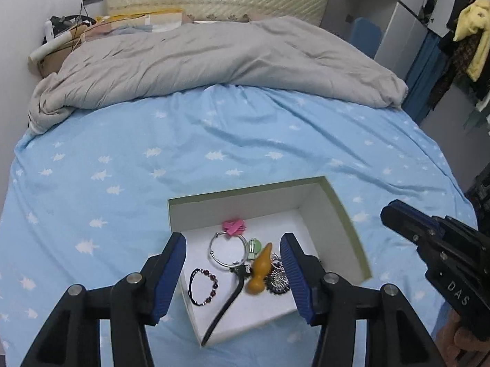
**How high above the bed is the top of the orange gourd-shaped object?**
Around 19 millimeters.

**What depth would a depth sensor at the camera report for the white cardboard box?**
Around 364 millimeters.

